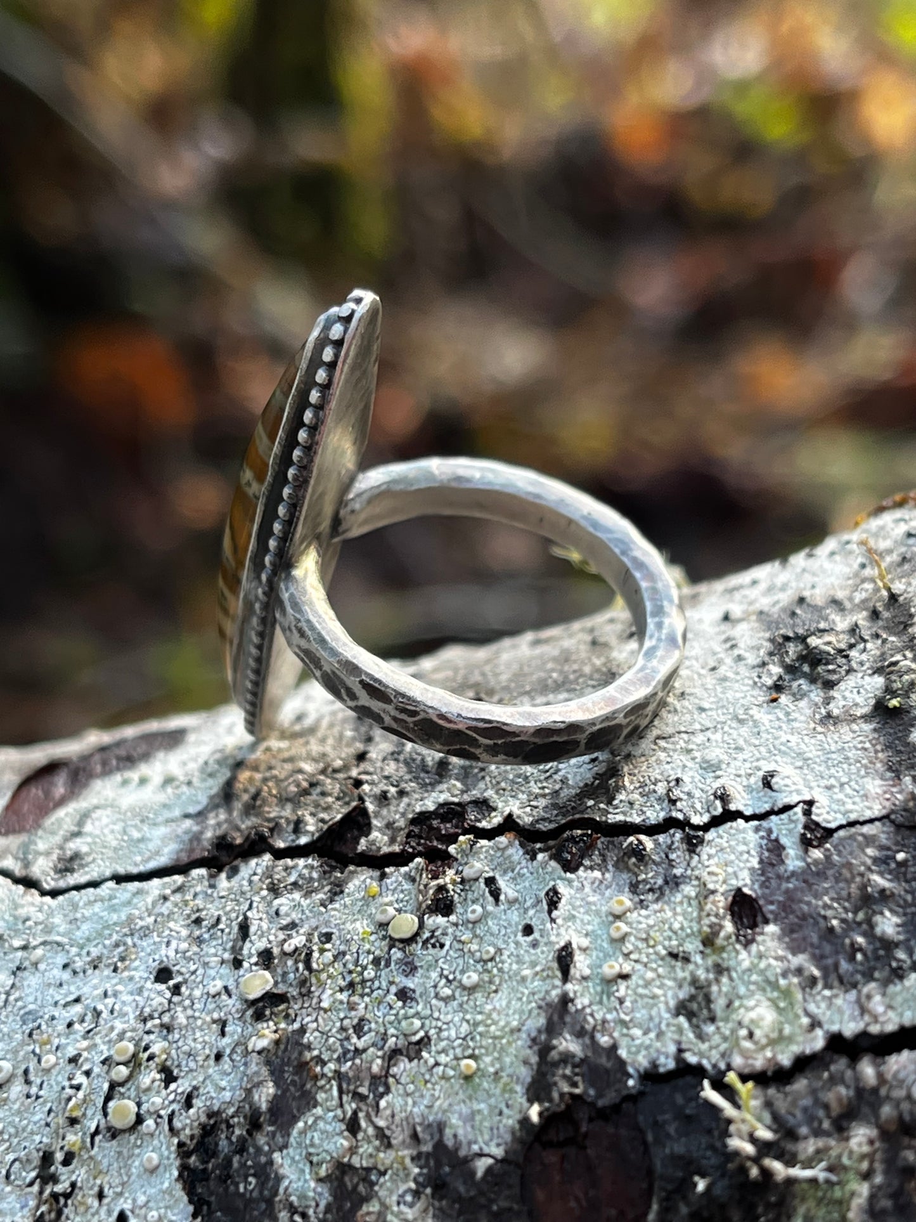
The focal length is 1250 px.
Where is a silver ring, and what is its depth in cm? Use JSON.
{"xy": [330, 513], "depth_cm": 7.1}
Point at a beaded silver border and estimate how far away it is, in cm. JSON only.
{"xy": [290, 508], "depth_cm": 6.6}
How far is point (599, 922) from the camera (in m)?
0.058
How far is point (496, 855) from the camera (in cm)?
6.2
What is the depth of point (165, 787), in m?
0.072
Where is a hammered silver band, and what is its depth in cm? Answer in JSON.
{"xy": [461, 711], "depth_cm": 6.3}
